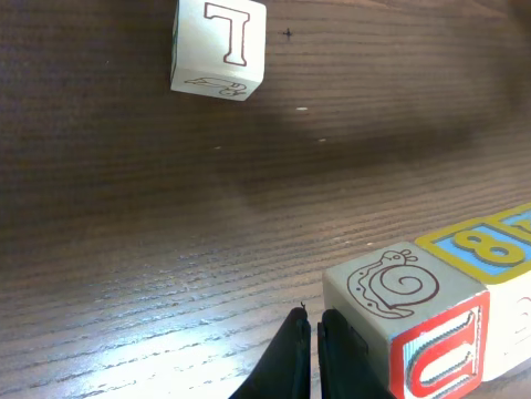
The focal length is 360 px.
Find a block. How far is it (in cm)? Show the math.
Pixel: (220, 26)
Endpoints: (173, 47), (263, 51)
Size in pixels = √((263 - 173)² + (51 - 47)²) = 90 px
Real size ≈ 3.1 cm
Distance = focal length · real size / size in pixels = 360 · 3.1 / 90 = 12.4 cm
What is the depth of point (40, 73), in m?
0.124
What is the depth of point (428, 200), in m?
0.204
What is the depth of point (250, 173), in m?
0.158
